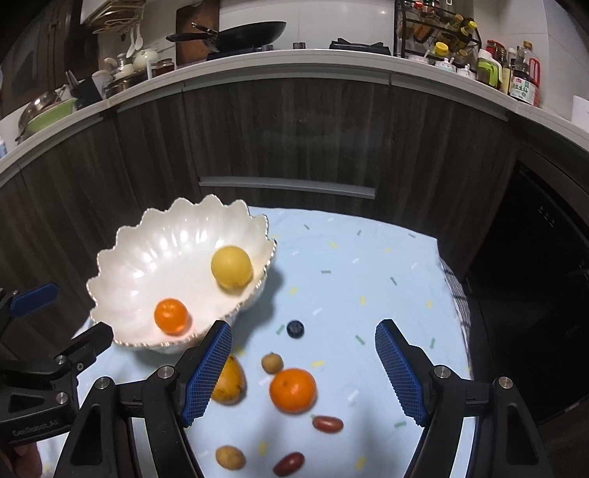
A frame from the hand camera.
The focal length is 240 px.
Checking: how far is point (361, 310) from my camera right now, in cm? 29.6 centimeters from the camera.
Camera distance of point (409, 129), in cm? I'd estimate 53.5 centimeters.
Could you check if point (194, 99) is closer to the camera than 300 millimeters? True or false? False
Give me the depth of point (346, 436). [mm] It's 173 millimeters away.
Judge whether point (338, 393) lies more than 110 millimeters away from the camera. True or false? True
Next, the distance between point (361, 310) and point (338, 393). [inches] Estimated: 4.6 inches.
